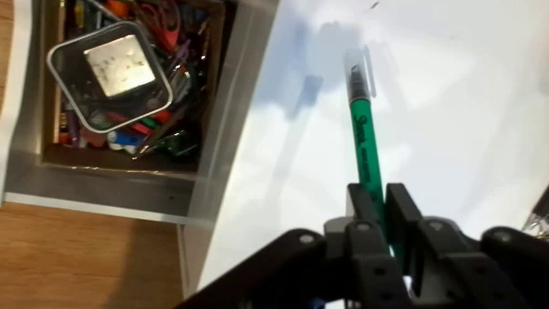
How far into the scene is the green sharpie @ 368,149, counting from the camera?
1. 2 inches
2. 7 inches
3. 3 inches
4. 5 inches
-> 2.
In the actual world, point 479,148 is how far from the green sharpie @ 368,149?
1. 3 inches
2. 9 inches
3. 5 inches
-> 2.
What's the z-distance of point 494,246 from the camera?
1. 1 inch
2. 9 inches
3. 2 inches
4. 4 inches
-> 4.
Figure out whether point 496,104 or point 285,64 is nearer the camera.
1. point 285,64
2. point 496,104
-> 1.
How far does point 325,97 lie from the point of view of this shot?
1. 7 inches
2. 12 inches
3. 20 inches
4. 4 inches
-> 2.
